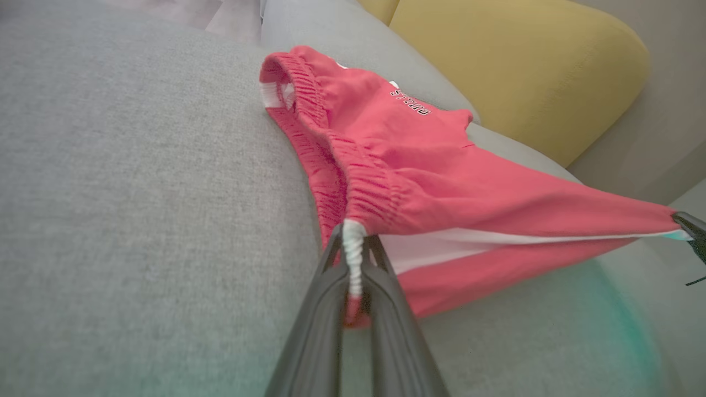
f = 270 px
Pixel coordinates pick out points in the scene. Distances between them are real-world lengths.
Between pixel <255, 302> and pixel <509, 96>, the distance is 33.5 in.
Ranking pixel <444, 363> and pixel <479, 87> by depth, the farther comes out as pixel <479, 87>.
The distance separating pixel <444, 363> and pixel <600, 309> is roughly 7.4 in.
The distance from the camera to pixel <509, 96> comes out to 28.7 in.
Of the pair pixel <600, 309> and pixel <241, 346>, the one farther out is pixel <600, 309>.
